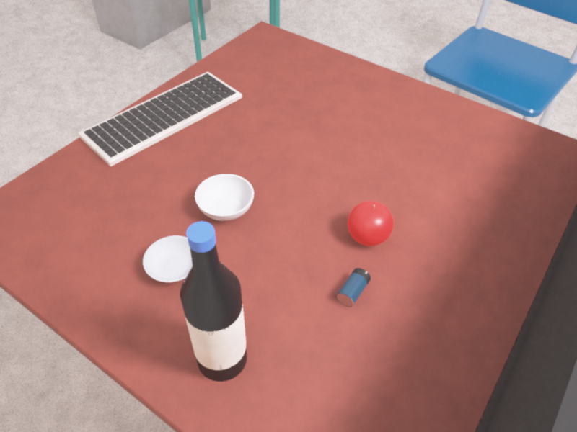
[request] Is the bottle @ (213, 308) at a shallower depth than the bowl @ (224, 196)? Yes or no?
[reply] yes
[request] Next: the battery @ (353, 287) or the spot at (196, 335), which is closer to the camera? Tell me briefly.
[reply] The spot at (196, 335), I think.
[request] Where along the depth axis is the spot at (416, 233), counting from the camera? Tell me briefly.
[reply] About 94.1 cm from the camera.
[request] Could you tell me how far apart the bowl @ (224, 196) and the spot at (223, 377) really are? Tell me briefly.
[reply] ~37.5 cm
